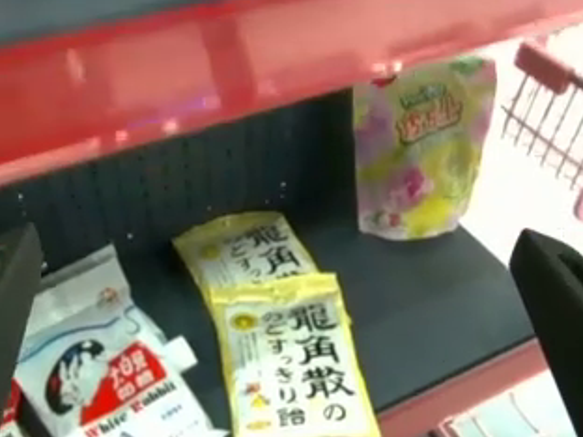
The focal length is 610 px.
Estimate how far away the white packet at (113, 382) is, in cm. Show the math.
True size: about 12.3 cm
Opposite edges: (44, 425), (167, 350)
Size in pixels = sqrt((167 - 44)^2 + (425 - 350)^2) = 144 px
Depth = focal length * true size / size in pixels = 610 * 12.3 / 144 = 52.1 cm
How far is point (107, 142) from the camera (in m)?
0.21
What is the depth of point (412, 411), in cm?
57.3
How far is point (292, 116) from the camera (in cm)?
66.1
